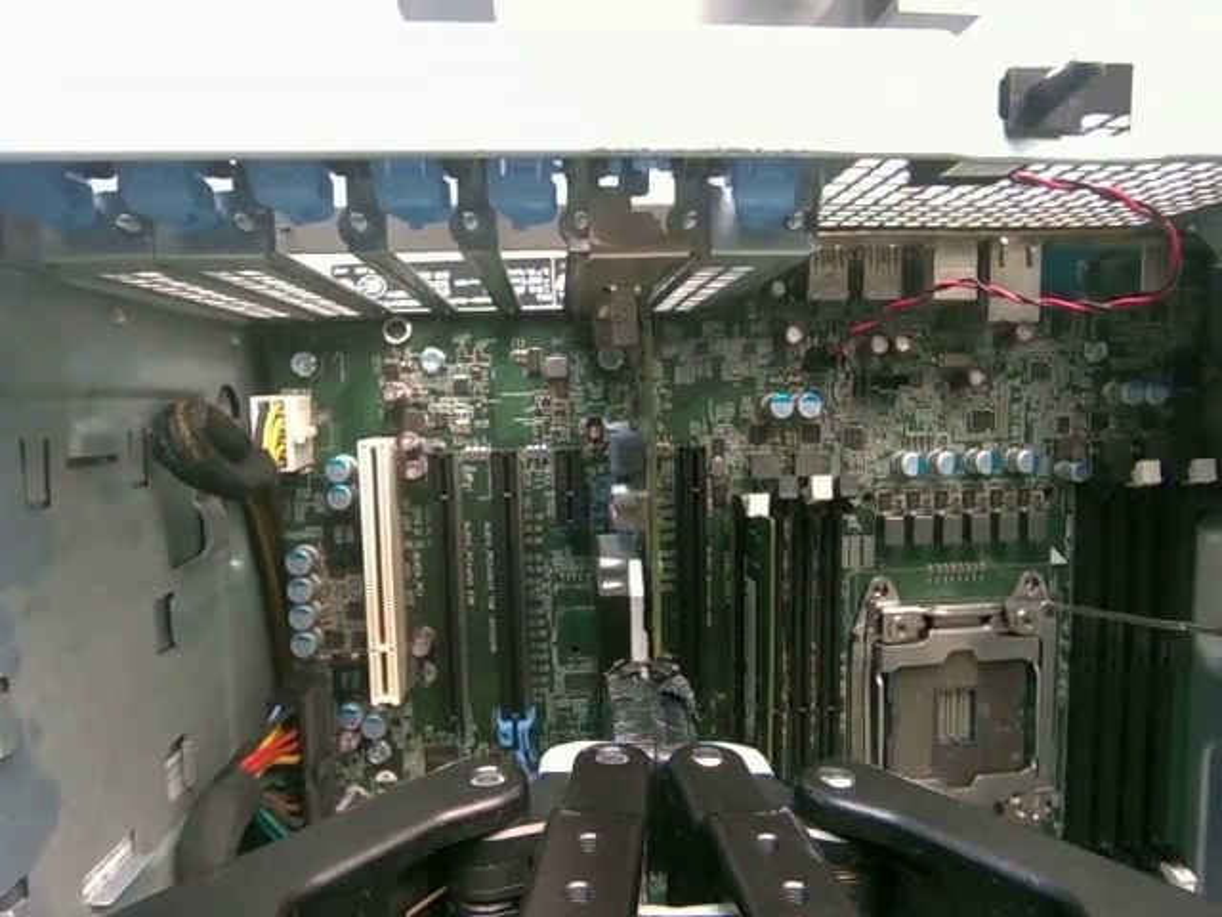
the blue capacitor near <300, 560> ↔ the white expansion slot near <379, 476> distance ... 3.9 cm.
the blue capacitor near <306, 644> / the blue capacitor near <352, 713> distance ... 2.8 cm.
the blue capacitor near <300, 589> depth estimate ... 24.3 cm.
